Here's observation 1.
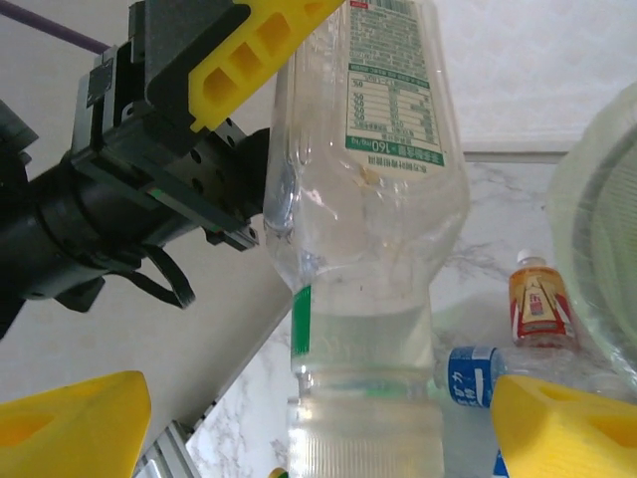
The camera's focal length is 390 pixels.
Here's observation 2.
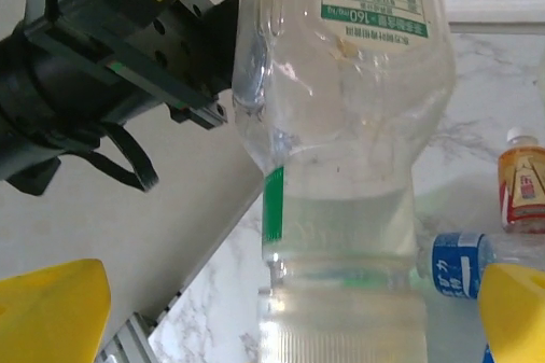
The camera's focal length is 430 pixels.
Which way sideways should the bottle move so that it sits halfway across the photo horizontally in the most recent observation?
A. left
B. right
A
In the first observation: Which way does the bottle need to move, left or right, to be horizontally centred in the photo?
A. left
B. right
A
